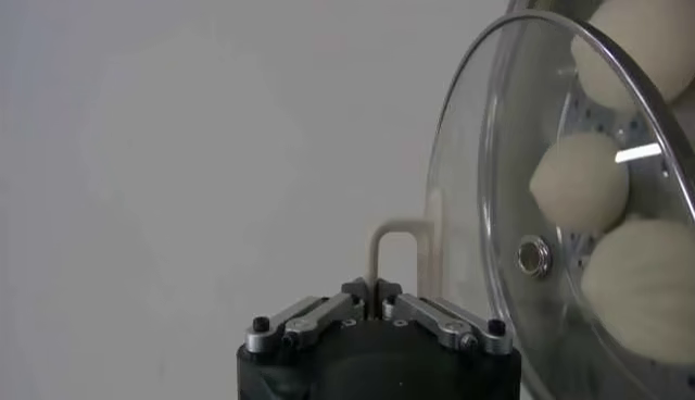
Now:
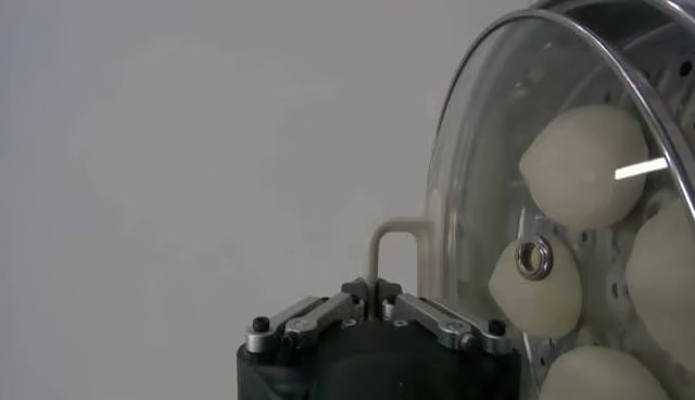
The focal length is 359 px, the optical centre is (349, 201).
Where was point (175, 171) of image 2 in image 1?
[203, 108]
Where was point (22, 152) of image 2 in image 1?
[55, 93]
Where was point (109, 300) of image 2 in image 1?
[147, 234]
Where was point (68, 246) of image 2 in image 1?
[106, 183]
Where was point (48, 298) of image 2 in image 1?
[91, 232]
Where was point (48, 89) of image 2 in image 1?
[74, 29]
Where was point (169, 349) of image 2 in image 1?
[206, 279]
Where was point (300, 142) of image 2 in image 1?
[326, 78]
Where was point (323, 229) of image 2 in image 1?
[350, 164]
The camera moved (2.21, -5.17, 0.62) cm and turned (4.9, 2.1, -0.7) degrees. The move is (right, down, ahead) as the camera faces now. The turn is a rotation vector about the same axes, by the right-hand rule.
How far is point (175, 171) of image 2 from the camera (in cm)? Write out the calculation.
Same point in image 1: (203, 108)
Lens distortion: small
Without the rotation = (203, 108) rotated by (-4.9, -2.1, 0.7) degrees = (191, 137)
Disparity in y = 137 − 171 = -34 px
Pixels from centre = 137 − 201 = -64 px
Depth = (focal length × move down − pixels from centre × move ahead) ÷ disparity = (359 × (-5.17) − (-64) × 0.62) ÷ (-34) = (-1856.03 − (-39.68)) ÷ (-34) = -1816.35 ÷ (-34) = 53.4 cm
